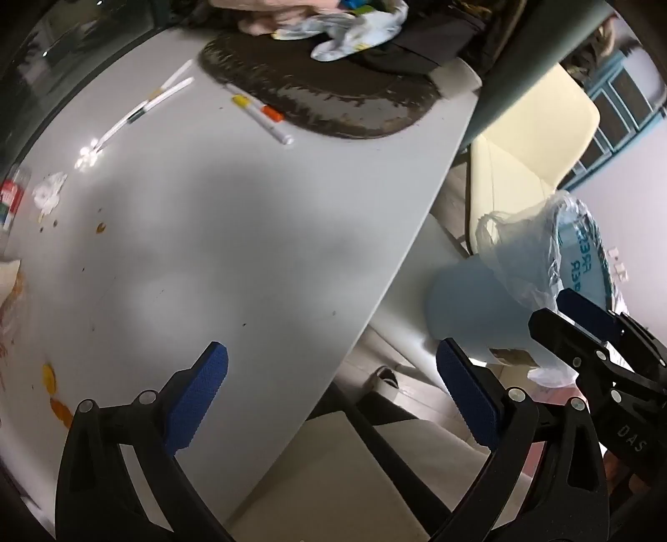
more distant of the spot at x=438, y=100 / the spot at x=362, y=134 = the spot at x=438, y=100
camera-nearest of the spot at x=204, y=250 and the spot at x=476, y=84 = the spot at x=204, y=250
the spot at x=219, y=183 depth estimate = 0.260 m
